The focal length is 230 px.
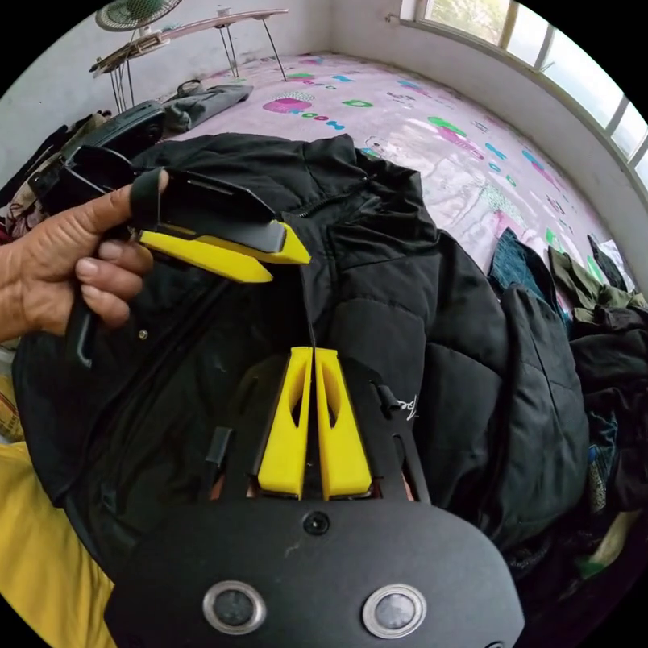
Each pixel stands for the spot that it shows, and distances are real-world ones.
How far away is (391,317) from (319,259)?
0.348 ft

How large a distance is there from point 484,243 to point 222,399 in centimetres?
50.0

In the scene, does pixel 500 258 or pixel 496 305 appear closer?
pixel 496 305

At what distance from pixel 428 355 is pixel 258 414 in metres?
0.193

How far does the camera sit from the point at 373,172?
34.3 cm

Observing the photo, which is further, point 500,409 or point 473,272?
point 473,272

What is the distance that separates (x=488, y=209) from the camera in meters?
0.406

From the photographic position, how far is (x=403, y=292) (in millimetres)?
233

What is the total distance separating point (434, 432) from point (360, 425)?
0.511 feet

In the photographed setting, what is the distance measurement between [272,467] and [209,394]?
0.184 m

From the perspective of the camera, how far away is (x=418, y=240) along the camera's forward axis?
274 mm

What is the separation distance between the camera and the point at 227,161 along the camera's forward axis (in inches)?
12.88

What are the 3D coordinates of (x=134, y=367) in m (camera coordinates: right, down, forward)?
(-0.236, 0.048, 0.216)

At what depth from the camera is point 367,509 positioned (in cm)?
4.2

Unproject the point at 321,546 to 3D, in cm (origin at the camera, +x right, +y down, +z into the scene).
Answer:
(0.0, 4.8, 3.4)

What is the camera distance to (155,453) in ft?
0.569

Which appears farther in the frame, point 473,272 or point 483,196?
point 483,196

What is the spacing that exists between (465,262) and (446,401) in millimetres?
188

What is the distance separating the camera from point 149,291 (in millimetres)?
248

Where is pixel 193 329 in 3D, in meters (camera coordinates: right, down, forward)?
(-0.155, 0.003, 0.243)

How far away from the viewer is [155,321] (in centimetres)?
24.0
